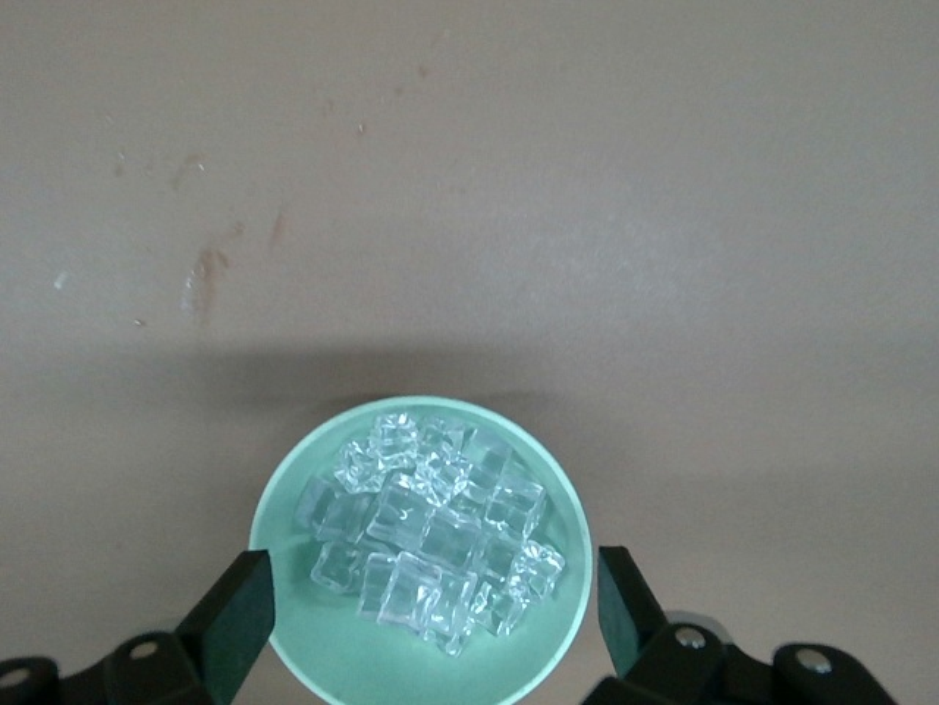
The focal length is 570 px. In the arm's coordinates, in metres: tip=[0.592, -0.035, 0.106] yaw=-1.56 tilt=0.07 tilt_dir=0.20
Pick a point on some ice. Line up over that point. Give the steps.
Ice: at (429, 541)
Going straight down, the gripper lands at: (448, 483)
Error right in the picture ≈ -0.009 m
Error up in the picture ≈ -0.027 m
Picture right, in the arm's axes = (cos(yaw), sin(yaw)) = (cos(-1.56), sin(-1.56)) = (0.011, -1.000)
Picture up, in the arm's axes = (-sin(yaw), cos(yaw)) = (1.000, 0.011)
Move = error right × picture right + error up × picture up = -0.009 × (0.011, -1.000) + (-0.027) × (1.000, 0.011) = (-0.027, 0.009) m
New position = tip + move = (0.592, -0.035) + (-0.027, 0.009) = (0.565, -0.026) m
Distance to move = √((-0.027)² + 0.009²) = 0.028 m
Already lined up (within 0.02 m)? 0.028 ≥ 0.02, so no
